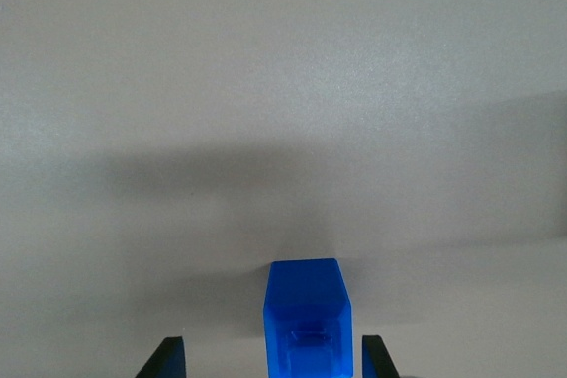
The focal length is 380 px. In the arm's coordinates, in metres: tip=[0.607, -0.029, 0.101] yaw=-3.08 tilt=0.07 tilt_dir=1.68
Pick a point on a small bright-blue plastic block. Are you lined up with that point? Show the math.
Small bright-blue plastic block: pixel (308, 303)
Where the gripper would land: (282, 290)
Gap right in the picture: about 0.014 m
Gap up in the picture: about -0.003 m
Picture right, in the arm's axes = (cos(yaw), sin(yaw)) = (cos(-3.08), sin(-3.08)) = (-0.998, -0.062)
Picture up, in the arm's axes = (-sin(yaw), cos(yaw)) = (0.062, -0.998)
Move = gap right * picture right + gap up * picture up = 0.014 * (-0.998, -0.062) + (-0.003) * (0.062, -0.998) = (-0.014, 0.002) m
Target = tip + move = (0.607, -0.029) + (-0.014, 0.002) = (0.593, -0.027) m
Length of the move = sqrt((-0.014)^2 + 0.002^2) = 0.014 m
Lined up (within 0.02 m)? 0.014 < 0.02, so yes
